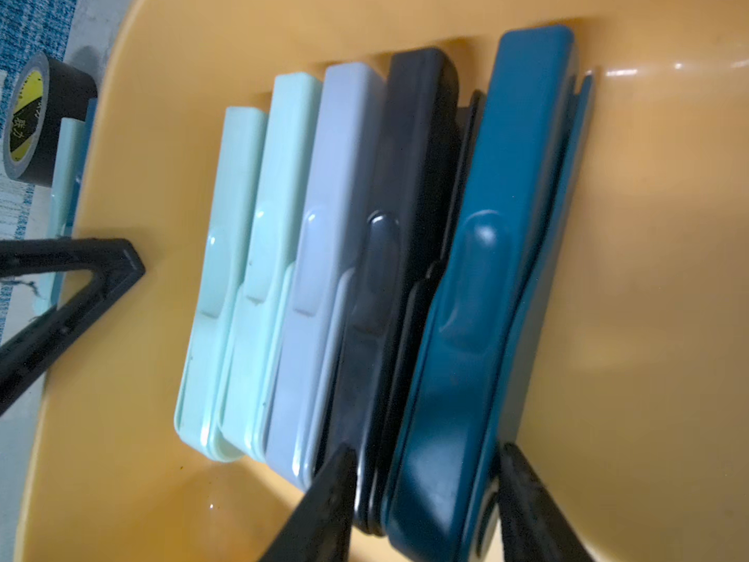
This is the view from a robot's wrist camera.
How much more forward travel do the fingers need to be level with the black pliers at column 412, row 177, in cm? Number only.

4.0

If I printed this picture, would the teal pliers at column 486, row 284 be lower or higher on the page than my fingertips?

higher

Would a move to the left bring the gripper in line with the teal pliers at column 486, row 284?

no

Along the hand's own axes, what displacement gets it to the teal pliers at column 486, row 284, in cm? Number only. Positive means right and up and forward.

1.4, 4.6, 1.5

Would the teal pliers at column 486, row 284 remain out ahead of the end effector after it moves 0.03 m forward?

no

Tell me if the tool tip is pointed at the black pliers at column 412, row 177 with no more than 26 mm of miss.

no

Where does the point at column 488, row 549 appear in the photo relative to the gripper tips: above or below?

below

